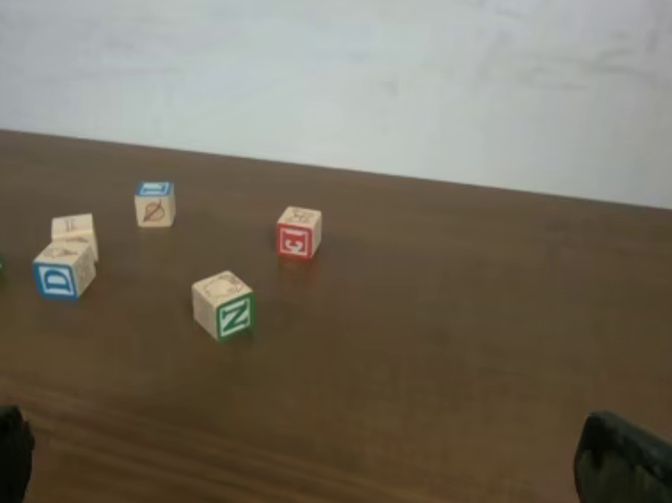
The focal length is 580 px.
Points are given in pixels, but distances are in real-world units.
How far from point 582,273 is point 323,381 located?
246mm

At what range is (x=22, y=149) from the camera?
645mm

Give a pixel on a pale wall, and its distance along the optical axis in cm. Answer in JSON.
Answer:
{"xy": [305, 34], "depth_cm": 56.6}

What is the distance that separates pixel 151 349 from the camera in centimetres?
36.4

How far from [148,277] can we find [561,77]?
1.355 feet

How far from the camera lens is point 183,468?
0.29 m

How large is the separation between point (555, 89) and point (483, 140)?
8.2 centimetres

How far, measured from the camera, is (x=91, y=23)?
0.60m

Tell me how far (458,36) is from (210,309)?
0.35 metres

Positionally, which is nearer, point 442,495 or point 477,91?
point 442,495

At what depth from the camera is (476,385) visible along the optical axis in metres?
0.36

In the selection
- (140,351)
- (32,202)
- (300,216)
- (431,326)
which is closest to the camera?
(140,351)

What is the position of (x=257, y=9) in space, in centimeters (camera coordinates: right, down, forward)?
(-7.8, -24.3, 56.2)

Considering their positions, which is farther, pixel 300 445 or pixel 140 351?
pixel 140 351

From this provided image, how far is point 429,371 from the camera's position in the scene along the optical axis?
0.36m

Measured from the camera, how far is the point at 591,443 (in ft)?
0.31

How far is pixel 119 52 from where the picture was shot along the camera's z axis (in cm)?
61.3

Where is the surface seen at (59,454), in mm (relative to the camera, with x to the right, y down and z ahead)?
(-143, 105, 292)

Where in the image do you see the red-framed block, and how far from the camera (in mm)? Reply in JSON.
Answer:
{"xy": [296, 231], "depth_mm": 461}
